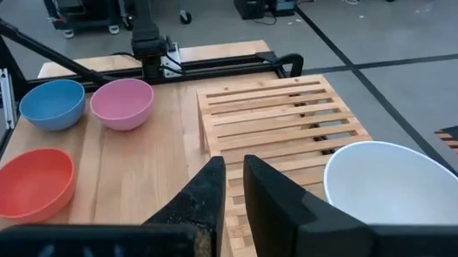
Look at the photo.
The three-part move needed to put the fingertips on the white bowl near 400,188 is 22.8 cm right, 14.4 cm down and 19.2 cm forward.
